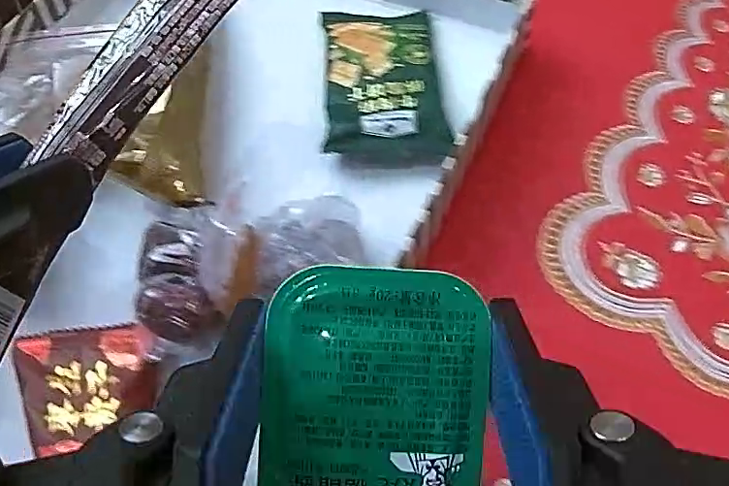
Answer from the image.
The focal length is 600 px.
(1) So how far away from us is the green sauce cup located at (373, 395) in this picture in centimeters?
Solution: 11
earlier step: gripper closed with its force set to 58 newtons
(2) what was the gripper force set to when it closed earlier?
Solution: it was set to 58 newtons.
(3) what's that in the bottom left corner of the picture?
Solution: it's a dark red packet with gold chinese characters on it.
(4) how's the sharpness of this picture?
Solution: a bit soft and blurry
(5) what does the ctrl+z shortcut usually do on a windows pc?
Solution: undoes the last action
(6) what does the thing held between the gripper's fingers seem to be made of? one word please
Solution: plastic
